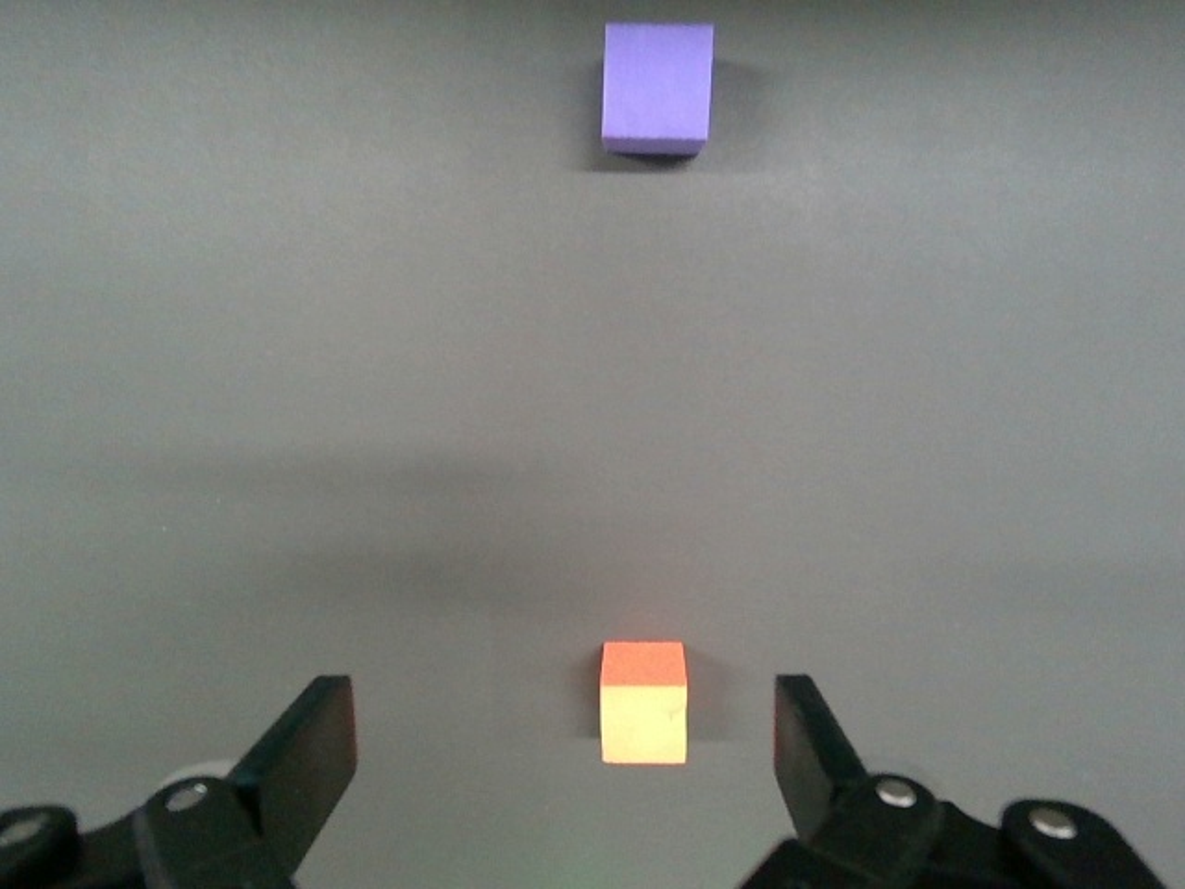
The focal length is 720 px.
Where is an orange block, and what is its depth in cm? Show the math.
Position in the image: (643, 699)
Edge pixels: (643, 641), (643, 765)
Span in pixels = 765 − 641 = 124 px
Real span ≈ 8.7 cm
Distance = focal length × real span / span in pixels = 720 × 8.7 / 124 = 50.5 cm
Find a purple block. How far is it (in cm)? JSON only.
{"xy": [658, 87], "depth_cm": 40.3}
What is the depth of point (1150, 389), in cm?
48.6
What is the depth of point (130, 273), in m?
0.50
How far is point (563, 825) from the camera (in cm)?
59.7
